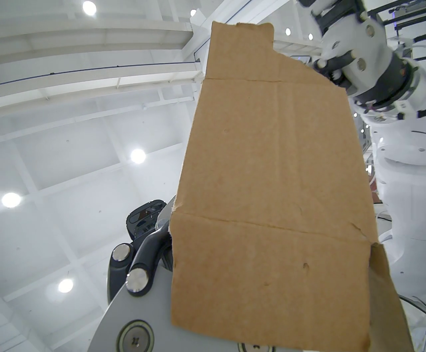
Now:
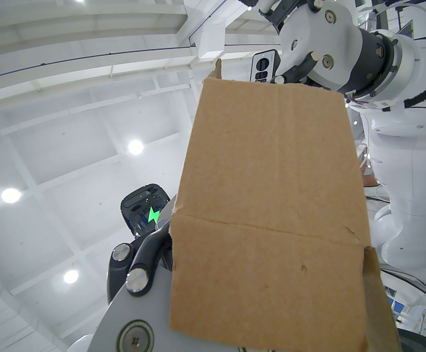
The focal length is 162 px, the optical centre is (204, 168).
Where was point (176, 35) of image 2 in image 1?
[181, 50]
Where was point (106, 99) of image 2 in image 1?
[111, 109]
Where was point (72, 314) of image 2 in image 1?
[65, 325]
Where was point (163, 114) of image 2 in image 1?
[166, 125]
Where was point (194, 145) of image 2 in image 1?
moved
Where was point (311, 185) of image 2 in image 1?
moved
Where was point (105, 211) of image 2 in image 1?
[103, 219]
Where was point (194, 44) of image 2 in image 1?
[199, 60]
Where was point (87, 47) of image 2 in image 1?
[95, 59]
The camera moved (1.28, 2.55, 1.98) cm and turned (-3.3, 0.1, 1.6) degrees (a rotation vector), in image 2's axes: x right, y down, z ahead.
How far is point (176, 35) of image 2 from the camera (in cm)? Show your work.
Same point in image 1: (181, 50)
Lens distortion: too large to triangulate
Estimated depth ≈ 284.5 cm
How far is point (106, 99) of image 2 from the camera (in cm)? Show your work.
Same point in image 1: (111, 109)
Lens distortion: small
With the camera's turn undone = (111, 109) rotated by (3.3, -0.1, -1.6) degrees = (107, 101)
Shift in y = 101 - 99 = 2 px, too small to triangulate
Estimated depth ≈ 263.3 cm
